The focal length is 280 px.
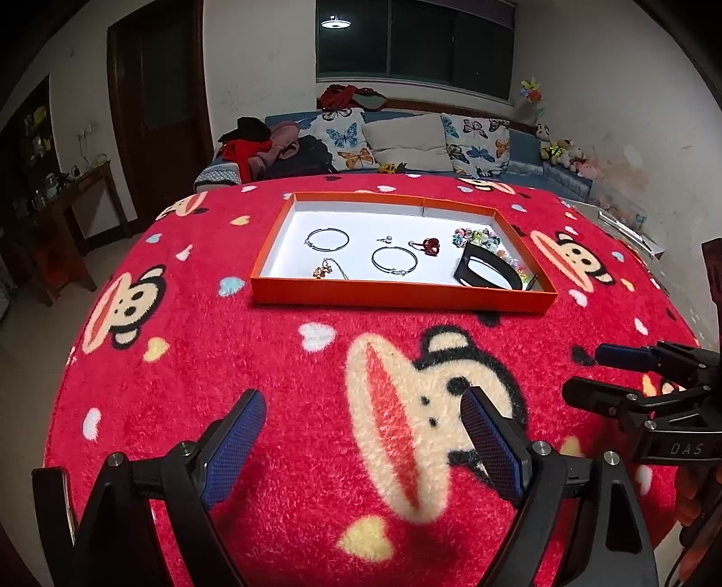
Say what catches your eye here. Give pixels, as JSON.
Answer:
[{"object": "fine chain", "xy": [325, 269]}]

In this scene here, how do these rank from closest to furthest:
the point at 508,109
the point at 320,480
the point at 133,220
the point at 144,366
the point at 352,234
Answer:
the point at 320,480 → the point at 144,366 → the point at 352,234 → the point at 133,220 → the point at 508,109

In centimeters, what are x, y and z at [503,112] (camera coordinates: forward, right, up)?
(202.8, 146.8, 208.6)

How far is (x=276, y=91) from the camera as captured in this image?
1383 mm

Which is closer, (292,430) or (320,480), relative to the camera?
(320,480)

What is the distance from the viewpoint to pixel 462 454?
157 millimetres

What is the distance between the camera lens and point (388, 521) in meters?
0.128

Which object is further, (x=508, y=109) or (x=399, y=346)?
(x=508, y=109)

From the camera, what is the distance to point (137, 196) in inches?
64.11

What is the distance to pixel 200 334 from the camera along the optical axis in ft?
0.723

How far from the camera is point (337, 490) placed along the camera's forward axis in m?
0.142

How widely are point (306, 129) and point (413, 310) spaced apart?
1.674 m

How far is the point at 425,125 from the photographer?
1.505 m

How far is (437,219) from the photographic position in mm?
371

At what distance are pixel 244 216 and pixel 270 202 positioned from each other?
5.6cm

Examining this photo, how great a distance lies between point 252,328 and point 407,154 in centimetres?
173.7

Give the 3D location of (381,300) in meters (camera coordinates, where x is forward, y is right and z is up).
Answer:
(0.240, 0.017, 0.012)

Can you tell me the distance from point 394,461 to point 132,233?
2797 mm
